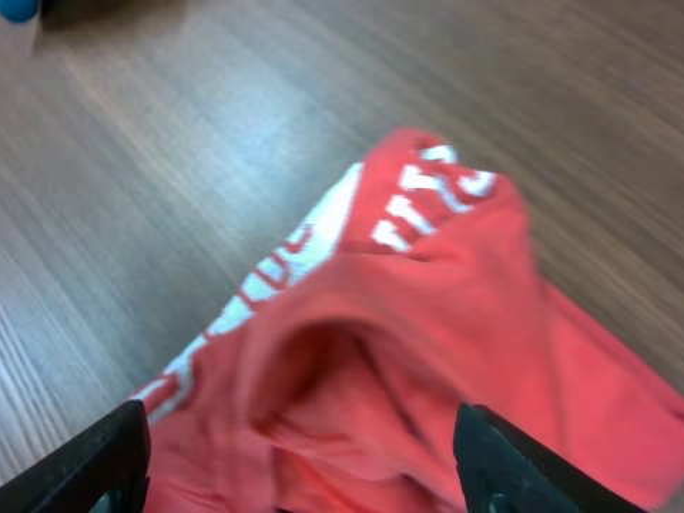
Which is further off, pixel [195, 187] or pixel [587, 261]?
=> pixel [195, 187]
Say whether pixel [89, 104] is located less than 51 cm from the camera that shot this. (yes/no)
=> Yes.
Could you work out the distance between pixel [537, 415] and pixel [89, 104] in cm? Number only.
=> 31
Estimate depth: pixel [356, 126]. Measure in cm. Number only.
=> 27
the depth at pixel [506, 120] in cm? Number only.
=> 26
